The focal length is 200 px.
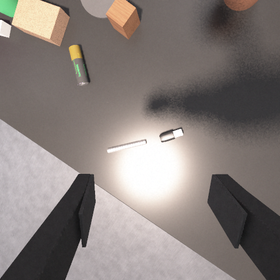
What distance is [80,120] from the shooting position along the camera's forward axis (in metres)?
0.383

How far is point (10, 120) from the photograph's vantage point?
16.00 inches

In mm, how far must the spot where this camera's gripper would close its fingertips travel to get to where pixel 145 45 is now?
293

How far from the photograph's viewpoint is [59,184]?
1.449m

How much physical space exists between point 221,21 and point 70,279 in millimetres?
1863

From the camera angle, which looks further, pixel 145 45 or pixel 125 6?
pixel 145 45

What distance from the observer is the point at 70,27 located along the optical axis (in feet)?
1.214

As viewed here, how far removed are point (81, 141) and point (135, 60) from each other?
0.608 feet

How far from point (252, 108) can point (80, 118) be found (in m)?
0.303

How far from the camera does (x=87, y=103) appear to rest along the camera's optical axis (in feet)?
1.240

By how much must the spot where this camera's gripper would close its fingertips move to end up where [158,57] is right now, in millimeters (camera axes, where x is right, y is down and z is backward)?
(23, -180, -210)

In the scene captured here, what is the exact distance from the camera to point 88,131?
1.256 ft

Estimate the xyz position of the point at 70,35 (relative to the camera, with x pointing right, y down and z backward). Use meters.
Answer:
(-0.135, -0.202, -0.371)

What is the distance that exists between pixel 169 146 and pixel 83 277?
160.8 cm

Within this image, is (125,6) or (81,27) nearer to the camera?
(125,6)

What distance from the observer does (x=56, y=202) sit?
1.465m

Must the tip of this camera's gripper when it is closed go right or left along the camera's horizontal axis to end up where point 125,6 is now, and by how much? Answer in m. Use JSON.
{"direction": "left", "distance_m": 0.031}

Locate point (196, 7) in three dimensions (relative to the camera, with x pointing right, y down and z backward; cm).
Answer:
(9.2, -21.9, -33.7)

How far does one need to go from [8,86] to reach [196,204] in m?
0.448

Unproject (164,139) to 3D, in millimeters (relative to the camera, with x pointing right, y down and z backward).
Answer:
(43, -2, -350)

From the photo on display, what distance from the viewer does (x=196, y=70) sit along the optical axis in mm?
345

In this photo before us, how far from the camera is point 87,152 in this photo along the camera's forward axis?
387 millimetres

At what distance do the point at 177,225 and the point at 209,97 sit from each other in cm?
23.7

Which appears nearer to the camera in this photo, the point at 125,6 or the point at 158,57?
the point at 125,6
